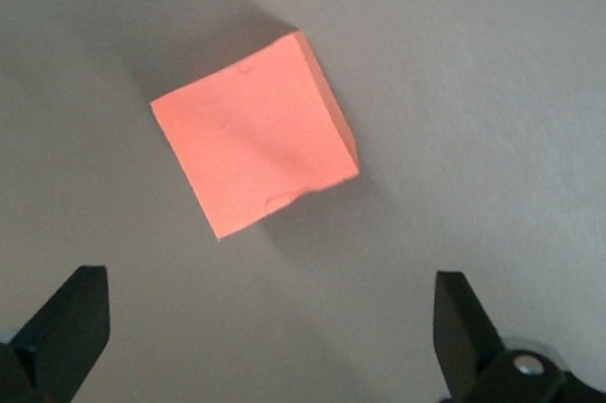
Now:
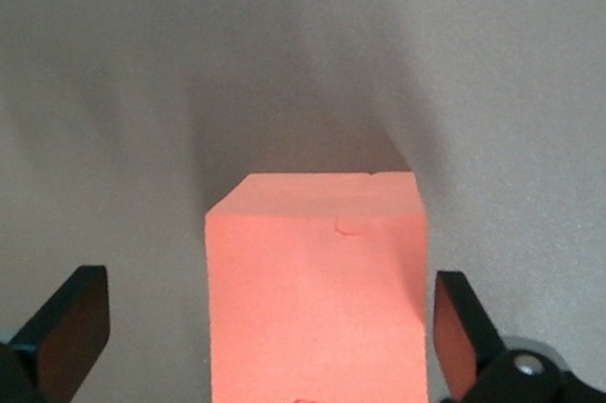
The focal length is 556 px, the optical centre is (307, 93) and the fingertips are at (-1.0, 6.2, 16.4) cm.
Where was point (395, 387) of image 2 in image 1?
[329, 160]
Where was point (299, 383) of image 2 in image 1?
[265, 188]
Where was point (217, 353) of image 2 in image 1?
[201, 193]
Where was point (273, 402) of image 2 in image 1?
[252, 208]
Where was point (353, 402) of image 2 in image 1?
[306, 183]
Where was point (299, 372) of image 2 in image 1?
[262, 181]
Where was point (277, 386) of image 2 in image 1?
[251, 196]
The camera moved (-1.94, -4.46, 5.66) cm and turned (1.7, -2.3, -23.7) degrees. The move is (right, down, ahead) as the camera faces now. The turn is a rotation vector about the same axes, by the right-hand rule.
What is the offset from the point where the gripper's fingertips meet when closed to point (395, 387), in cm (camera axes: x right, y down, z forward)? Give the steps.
In image 1: (329, 160)
Lens distortion: small
With the camera's turn undone = (329, 160) rotated by (-1.7, 2.3, 23.7) degrees = (319, 184)
Parallax in y = 184 - 387 = -203 px
Pixels from centre = 184 - 93 = 91 px
Depth = (focal length * move down - pixels from centre * move ahead) / parallax = (556 * (-4.46) - 91 * 5.66) / (-203) = (-2479.76 - 515.06) / (-203) = -2994.82 / (-203) = 14.8 cm
Right of the camera = (x - centre x) * depth / focal length = (395 - 307) * 14.8 / 556 = 2.3 cm
Down from the camera = (y - centre y) * depth / focal length = (387 - 93) * 14.8 / 556 = 7.8 cm
From the fingertips = (right, down, depth) - fingertips = (2.3, 7.8, 14.8) - (-1.0, 6.2, 16.4) = (3.3, 1.6, -1.6) cm
Between the fingers? maybe
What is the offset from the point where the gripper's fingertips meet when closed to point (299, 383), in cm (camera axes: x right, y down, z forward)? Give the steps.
In image 1: (265, 188)
Lens distortion: small
With the camera's turn undone = (265, 188) rotated by (-1.7, 2.3, 23.7) degrees = (249, 184)
Parallax in y = 184 - 383 = -199 px
Pixels from centre = 184 - 93 = 91 px
Depth = (focal length * move down - pixels from centre * move ahead) / parallax = (556 * (-4.46) - 91 * 5.66) / (-199) = (-2479.76 - 515.06) / (-199) = -2994.82 / (-199) = 15.0 cm
Right of the camera = (x - centre x) * depth / focal length = (299 - 307) * 15.0 / 556 = -0.2 cm
Down from the camera = (y - centre y) * depth / focal length = (383 - 93) * 15.0 / 556 = 7.8 cm
From the fingertips = (right, down, depth) - fingertips = (-0.2, 7.8, 15.0) - (-1.0, 6.2, 16.4) = (0.8, 1.6, -1.4) cm
Between the fingers? maybe
